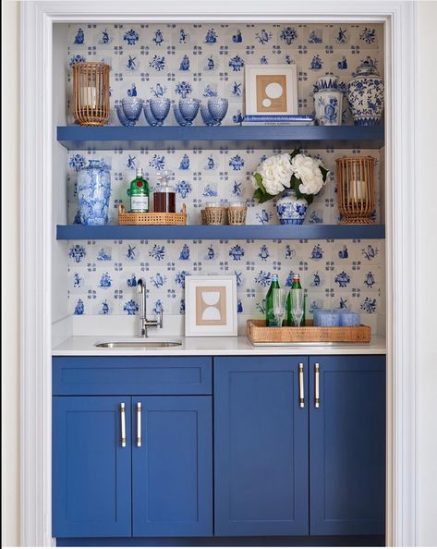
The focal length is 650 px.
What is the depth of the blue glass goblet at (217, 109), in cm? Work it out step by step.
Edges: (217, 97), (217, 124)
Actual span: about 12.9 cm
Apparent span = 124 - 97 = 27 px
Depth = focal length * actual span / apparent span = 650 * 12.9 / 27 = 310.6 cm
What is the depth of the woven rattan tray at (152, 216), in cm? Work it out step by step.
Edges: (117, 214), (186, 214)
Actual span: about 32.1 cm
Apparent span = 186 - 117 = 69 px
Depth = focal length * actual span / apparent span = 650 * 32.1 / 69 = 302.4 cm
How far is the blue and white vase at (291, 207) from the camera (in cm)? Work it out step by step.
Edges: (291, 189), (291, 224)
Actual span: about 16.6 cm
Apparent span = 224 - 189 = 35 px
Depth = focal length * actual span / apparent span = 650 * 16.6 / 35 = 308.3 cm
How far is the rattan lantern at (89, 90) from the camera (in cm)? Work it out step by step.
Edges: (91, 62), (91, 125)
Actual span: about 29.8 cm
Apparent span = 125 - 62 = 63 px
Depth = focal length * actual span / apparent span = 650 * 29.8 / 63 = 307.5 cm
